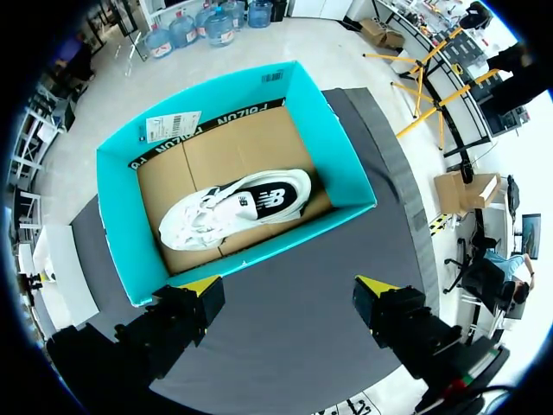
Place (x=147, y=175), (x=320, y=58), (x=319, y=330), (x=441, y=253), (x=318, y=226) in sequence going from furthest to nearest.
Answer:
(x=441, y=253)
(x=320, y=58)
(x=319, y=330)
(x=147, y=175)
(x=318, y=226)

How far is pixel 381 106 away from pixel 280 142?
1.582 m

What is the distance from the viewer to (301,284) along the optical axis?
370mm

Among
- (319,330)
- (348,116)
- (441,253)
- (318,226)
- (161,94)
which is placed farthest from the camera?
(441,253)

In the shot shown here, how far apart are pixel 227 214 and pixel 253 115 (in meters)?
0.248

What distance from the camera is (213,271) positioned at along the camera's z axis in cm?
22.7

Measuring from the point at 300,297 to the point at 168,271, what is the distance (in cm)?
29.7

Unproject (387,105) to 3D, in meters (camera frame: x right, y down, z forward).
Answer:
(0.965, -1.053, 1.370)

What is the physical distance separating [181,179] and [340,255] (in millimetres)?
390

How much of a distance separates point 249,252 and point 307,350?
1.042 feet

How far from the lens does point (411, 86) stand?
59.02 inches

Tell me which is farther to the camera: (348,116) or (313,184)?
(348,116)

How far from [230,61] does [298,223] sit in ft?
5.546

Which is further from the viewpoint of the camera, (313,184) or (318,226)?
(313,184)

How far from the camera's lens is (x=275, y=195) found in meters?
0.319

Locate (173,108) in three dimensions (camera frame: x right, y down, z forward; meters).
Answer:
(-0.197, -0.177, 0.223)

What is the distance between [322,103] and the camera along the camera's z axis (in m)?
0.243

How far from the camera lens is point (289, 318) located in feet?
1.183

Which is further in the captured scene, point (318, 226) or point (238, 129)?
point (238, 129)

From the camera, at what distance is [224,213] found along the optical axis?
0.267m

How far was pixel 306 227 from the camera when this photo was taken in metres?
0.304

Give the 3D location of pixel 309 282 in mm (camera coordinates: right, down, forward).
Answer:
(44, 151, 373)

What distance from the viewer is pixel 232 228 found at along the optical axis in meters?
0.265
